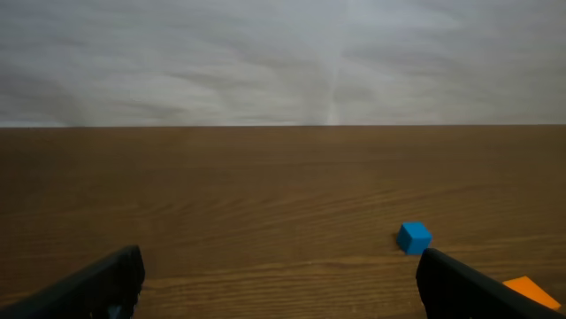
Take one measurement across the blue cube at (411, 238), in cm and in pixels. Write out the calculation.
Physical size ≈ 3.8 cm
Edges: (402, 248), (424, 226)
Size in the image = √((424 − 402)² + (248 − 226)²) = 31 px
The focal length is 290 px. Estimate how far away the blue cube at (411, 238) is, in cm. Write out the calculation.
Distance = focal length × physical size ÷ size in the image = 290 × 3.8 ÷ 31 = 35.5 cm
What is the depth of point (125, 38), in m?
0.52
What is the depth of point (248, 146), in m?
0.56
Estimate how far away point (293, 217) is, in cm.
38.6
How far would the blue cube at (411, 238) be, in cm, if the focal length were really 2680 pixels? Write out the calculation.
Distance = focal length × physical size ÷ size in the image = 2680 × 3.8 ÷ 31 = 328.5 cm
